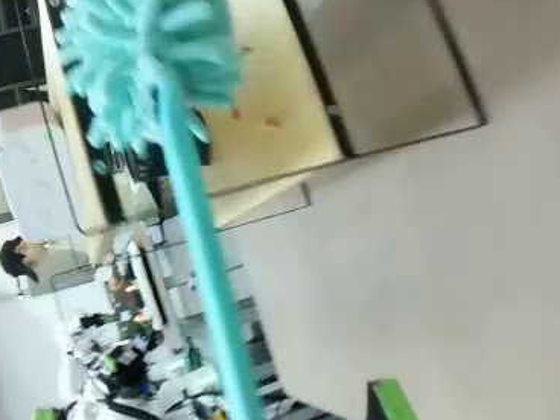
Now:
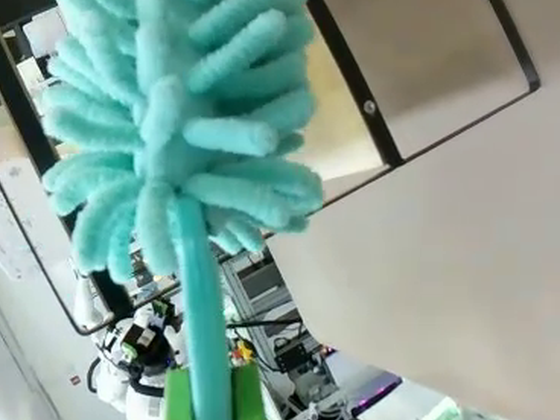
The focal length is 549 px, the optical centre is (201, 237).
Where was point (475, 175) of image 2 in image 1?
[434, 210]
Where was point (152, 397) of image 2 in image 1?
[125, 418]
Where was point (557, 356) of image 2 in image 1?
[500, 382]
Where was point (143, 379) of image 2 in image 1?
[119, 399]
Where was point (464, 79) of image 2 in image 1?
[429, 123]
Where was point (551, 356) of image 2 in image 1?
[494, 382]
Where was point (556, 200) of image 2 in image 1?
[498, 225]
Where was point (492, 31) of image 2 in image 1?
[451, 79]
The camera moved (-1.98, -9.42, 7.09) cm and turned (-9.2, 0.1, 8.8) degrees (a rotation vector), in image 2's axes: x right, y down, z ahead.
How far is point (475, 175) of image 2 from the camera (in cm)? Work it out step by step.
Same point in image 1: (434, 210)
Lens distortion: too large to triangulate
Estimated depth ≈ 45.5 cm
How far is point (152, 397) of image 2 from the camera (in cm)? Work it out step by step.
Same point in image 1: (125, 418)
Lens distortion: too large to triangulate
Estimated depth ≈ 96.6 cm
